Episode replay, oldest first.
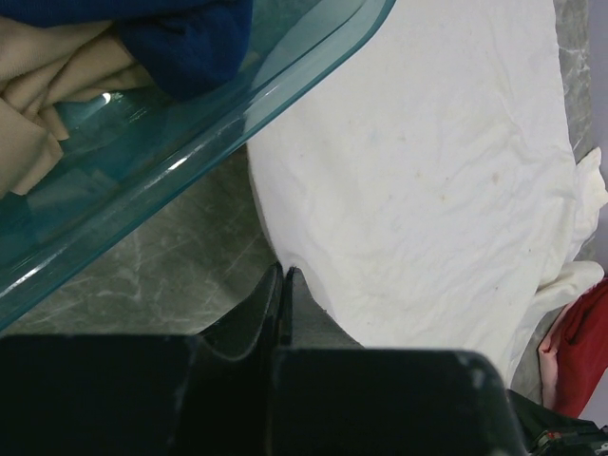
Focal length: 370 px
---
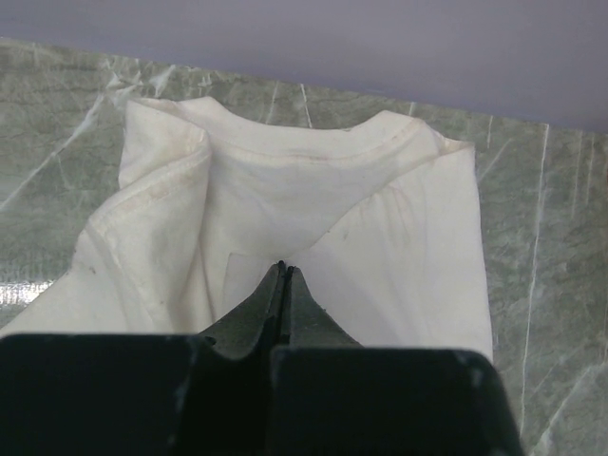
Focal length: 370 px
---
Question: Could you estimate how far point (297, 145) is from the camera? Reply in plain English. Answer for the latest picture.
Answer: Around 24.7 centimeters.

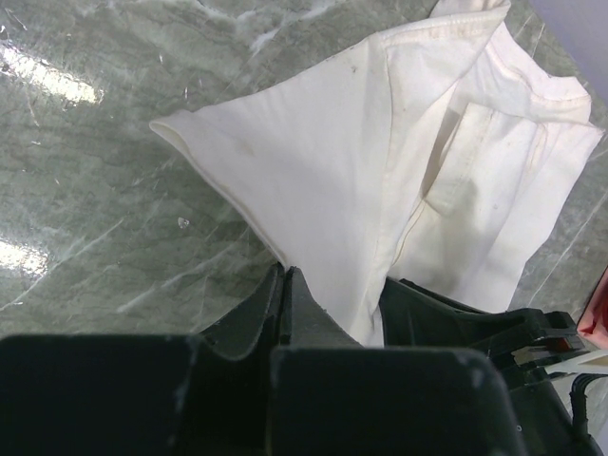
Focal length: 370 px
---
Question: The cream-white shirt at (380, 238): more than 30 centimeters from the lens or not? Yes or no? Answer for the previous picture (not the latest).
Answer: no

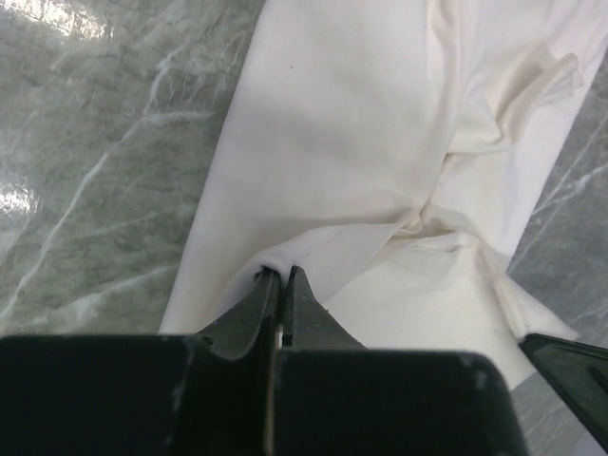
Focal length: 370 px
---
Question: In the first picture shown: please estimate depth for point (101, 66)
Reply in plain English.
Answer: It's 15.5 centimeters away.

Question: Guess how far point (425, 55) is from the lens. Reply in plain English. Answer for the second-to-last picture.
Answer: It's 25.4 centimeters away.

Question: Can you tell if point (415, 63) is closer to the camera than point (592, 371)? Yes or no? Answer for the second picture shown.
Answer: yes

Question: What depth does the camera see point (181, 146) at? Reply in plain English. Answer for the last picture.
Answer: Its depth is about 16.9 centimeters.

